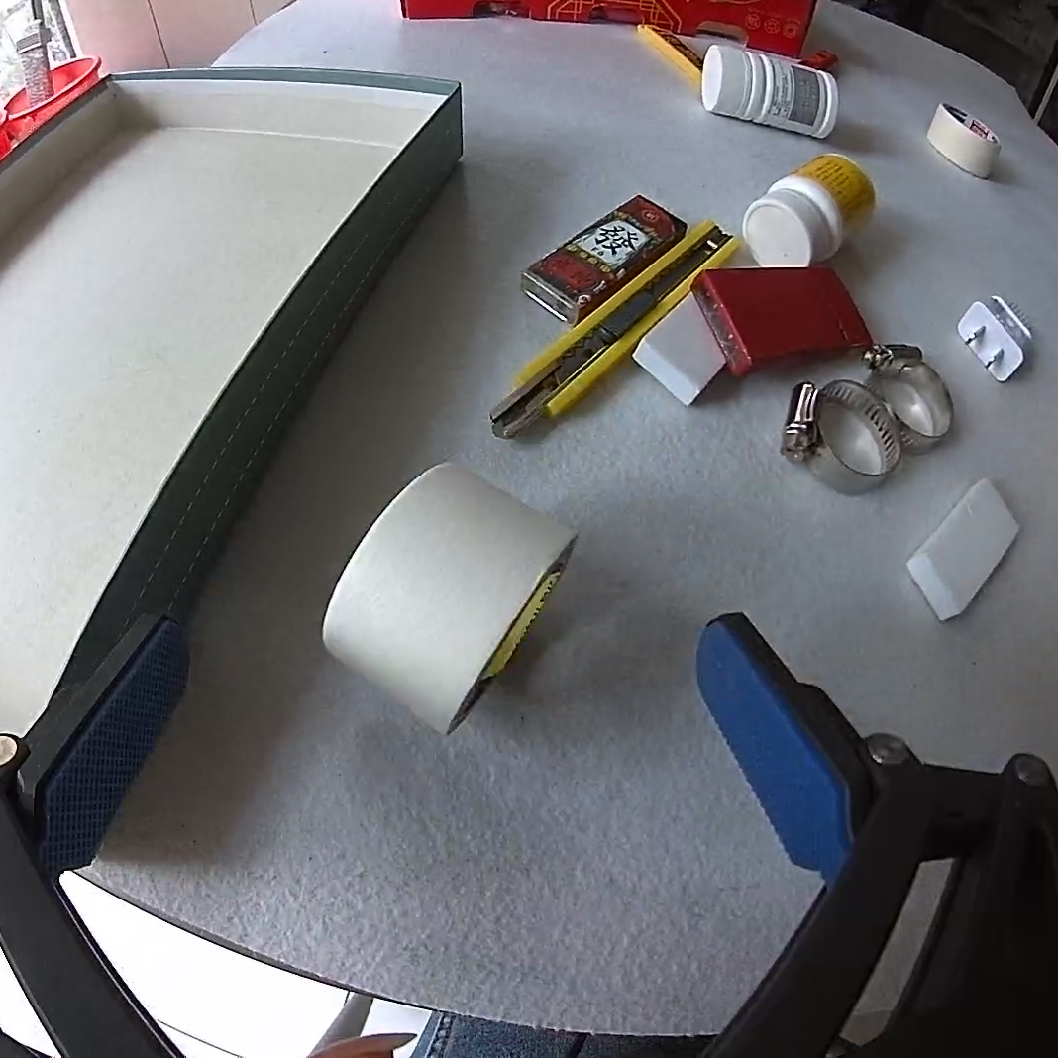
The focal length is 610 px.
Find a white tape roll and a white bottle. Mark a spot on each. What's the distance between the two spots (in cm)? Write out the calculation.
White tape roll: at (443, 585), depth: about 10.1 cm
White bottle: at (745, 85), depth: about 23.6 cm
Difference across the image: about 25.2 cm
Depth difference = 23.6 - 10.1 = 13.5 cm
Straight-line distance = sqrt(difference across the image^2 + depth difference^2) = sqrt(25.2^2 + 13.5^2) = 28.6 cm
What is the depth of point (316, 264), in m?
0.155
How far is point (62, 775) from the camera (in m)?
0.062
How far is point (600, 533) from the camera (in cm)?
15.4
